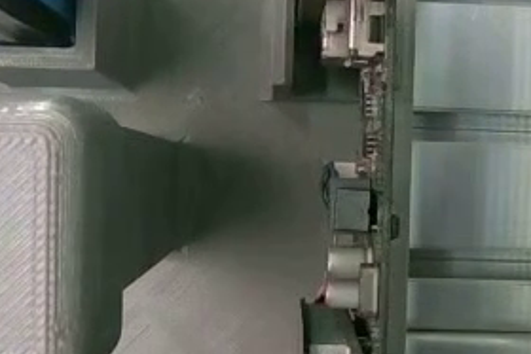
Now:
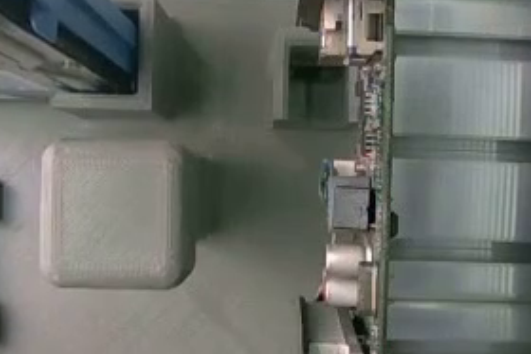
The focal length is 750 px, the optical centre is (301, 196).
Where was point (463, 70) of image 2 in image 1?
[525, 24]
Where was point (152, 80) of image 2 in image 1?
[97, 28]
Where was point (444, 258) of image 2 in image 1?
[495, 275]
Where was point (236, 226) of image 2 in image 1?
[221, 233]
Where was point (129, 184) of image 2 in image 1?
out of view
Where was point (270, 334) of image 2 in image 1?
out of view
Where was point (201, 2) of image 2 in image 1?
out of view
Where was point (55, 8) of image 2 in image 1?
out of view
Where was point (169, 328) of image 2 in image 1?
out of view
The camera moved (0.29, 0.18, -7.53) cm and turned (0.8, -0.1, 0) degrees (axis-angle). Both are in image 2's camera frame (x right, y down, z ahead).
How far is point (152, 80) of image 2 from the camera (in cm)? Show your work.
In image 1: (97, 28)
Lens distortion: small
Corrected for the turn = (97, 28) rotated by (-0.8, 0.1, 0) degrees = (99, 39)
Shift in x = 99 - 152 = -53 px
Pixels from centre = 99 - 301 = -202 px
Depth = (focal length × move right - pixels from centre × move ahead) / shift = (750 × 0.29 - (-202) × (-7.53)) / (-53) = (217.5 - 1521.06) / (-53) = -1303.56 / (-53) = 24.6 cm
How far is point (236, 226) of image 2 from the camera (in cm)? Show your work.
In image 1: (221, 233)
Lens distortion: small
Corrected for the turn = (221, 233) rotated by (-0.8, 0.1, 0) degrees = (222, 243)
Shift in y = 243 - 226 = 17 px
Pixels from centre = 243 - 196 = 47 px
Depth = (focal length × move down - pixels from centre × move ahead) / shift = (750 × 0.18 - 47 × (-7.53)) / 17 = (135 - (-353.91)) / 17 = 488.91 / 17 = 28.8 cm
